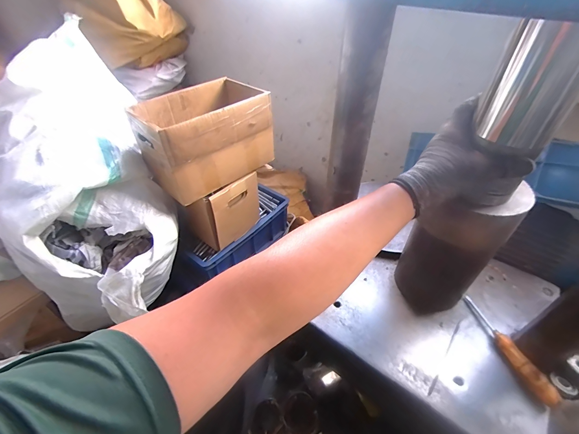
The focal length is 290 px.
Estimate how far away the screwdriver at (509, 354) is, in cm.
48.9
